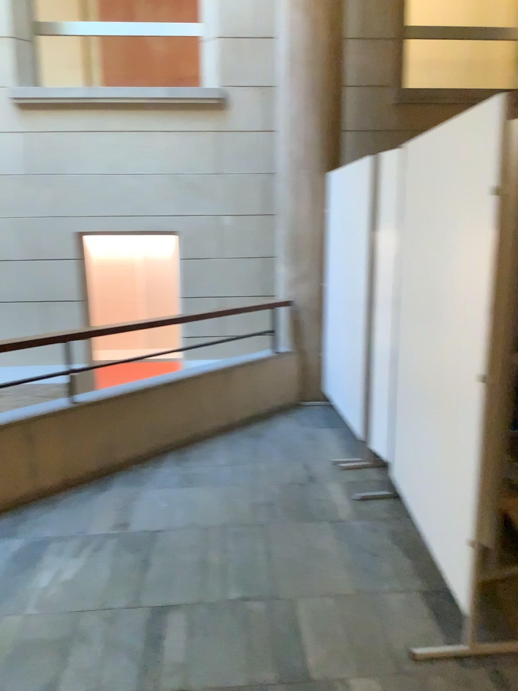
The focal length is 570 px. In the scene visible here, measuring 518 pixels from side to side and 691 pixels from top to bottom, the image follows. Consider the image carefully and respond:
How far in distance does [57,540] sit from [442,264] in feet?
7.36

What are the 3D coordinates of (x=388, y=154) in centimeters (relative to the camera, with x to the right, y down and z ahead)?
(67, -94, 292)

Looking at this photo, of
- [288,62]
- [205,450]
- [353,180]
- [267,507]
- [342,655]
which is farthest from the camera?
[288,62]

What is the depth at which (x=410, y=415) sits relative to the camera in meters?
2.62

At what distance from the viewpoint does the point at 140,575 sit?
2.57 m

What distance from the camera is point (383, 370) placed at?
3170mm

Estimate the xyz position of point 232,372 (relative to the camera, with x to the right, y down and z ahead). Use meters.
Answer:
(-0.20, 0.27, 4.54)

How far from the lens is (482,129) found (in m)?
1.83

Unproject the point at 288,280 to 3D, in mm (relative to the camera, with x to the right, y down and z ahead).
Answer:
(257, -477, 4789)

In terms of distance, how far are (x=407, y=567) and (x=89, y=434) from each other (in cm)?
206

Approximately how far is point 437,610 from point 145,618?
3.84ft

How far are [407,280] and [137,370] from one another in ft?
7.03

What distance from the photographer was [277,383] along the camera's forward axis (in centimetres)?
487

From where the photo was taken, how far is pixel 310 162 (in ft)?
15.2

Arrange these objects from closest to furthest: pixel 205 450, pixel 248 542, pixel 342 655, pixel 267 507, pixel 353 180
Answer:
pixel 342 655, pixel 248 542, pixel 267 507, pixel 353 180, pixel 205 450

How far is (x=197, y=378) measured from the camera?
4270mm

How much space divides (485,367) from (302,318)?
264cm

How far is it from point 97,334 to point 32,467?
877mm

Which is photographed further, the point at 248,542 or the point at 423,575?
the point at 248,542

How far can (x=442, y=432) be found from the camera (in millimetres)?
2141

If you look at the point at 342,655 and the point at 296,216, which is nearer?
the point at 342,655

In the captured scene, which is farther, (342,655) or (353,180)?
(353,180)

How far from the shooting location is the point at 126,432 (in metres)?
3.82
